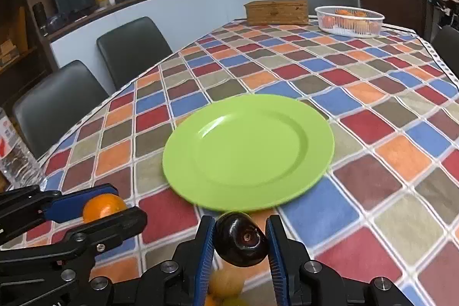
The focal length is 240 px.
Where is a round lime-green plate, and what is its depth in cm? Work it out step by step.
Location: (250, 152)
Opposite edges: (163, 152), (333, 152)
Span in the image = 333 - 163 = 170 px
Real span ~ 21.4 cm
Depth = focal length * real span / span in the image = 240 * 21.4 / 170 = 30.2 cm
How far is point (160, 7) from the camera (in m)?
1.171
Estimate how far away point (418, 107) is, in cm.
33.2
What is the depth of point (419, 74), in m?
0.425
